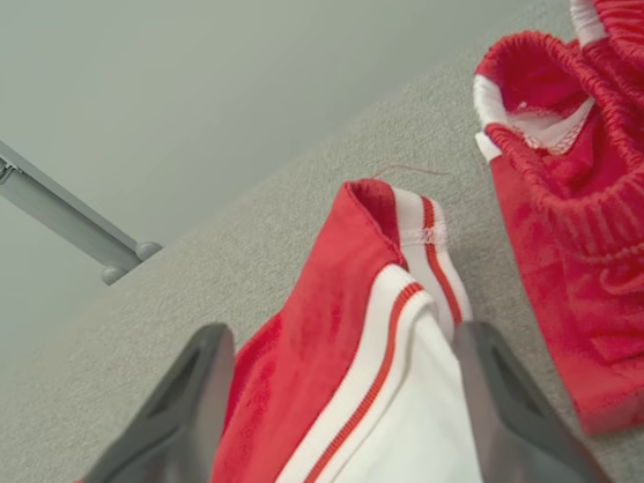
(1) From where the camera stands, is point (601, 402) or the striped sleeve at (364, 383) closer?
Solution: point (601, 402)
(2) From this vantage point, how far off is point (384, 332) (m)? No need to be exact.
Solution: 0.15 metres
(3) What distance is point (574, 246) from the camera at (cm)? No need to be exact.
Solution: 13 centimetres
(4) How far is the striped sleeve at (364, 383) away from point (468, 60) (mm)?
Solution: 200 millimetres
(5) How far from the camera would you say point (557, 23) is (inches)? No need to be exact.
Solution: 11 inches
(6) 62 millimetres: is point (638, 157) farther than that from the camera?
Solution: yes
